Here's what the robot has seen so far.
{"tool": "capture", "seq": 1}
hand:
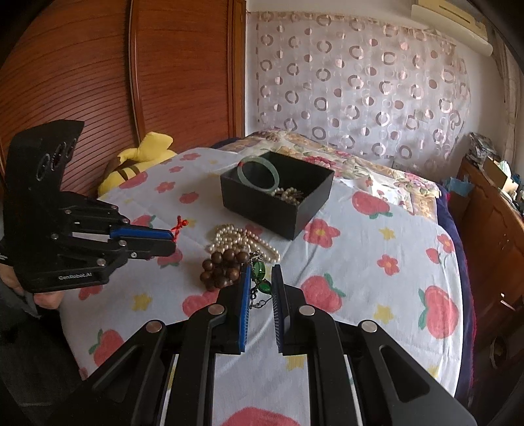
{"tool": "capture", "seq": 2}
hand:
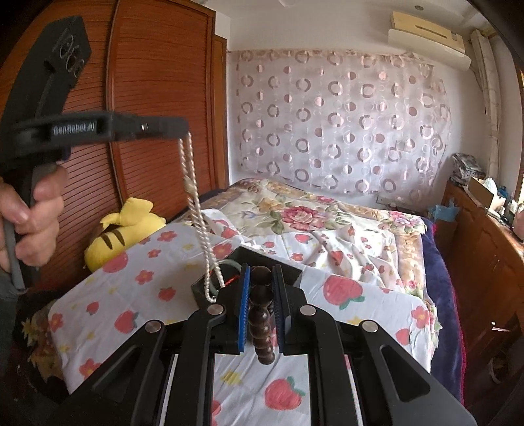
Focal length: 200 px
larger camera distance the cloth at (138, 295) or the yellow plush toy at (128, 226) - the yellow plush toy
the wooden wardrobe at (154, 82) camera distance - 0.747 meters
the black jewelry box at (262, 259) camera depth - 0.349 meters
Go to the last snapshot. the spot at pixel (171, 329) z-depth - 0.070 meters
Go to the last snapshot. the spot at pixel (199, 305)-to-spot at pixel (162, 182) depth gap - 0.724 meters
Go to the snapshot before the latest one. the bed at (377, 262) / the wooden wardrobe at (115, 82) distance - 1.083 meters
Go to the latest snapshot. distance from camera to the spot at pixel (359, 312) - 0.294 meters
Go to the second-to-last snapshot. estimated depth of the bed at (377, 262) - 0.231 meters
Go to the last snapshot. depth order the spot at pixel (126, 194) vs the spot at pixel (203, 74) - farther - the spot at pixel (203, 74)
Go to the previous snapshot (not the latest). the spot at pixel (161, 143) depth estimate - 0.674 meters
